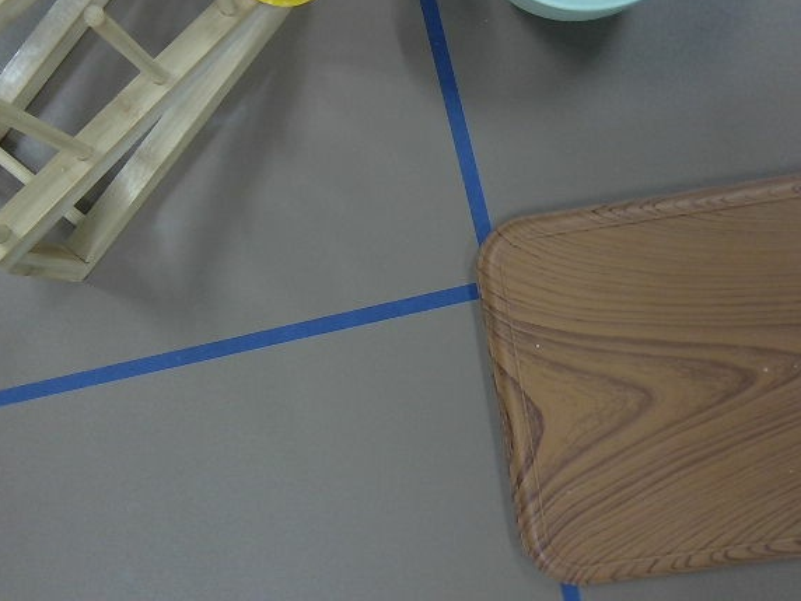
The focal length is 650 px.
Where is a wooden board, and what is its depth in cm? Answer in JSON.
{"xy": [643, 320], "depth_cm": 38.3}
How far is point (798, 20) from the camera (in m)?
0.394
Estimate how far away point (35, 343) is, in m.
0.419
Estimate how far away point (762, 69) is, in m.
0.394
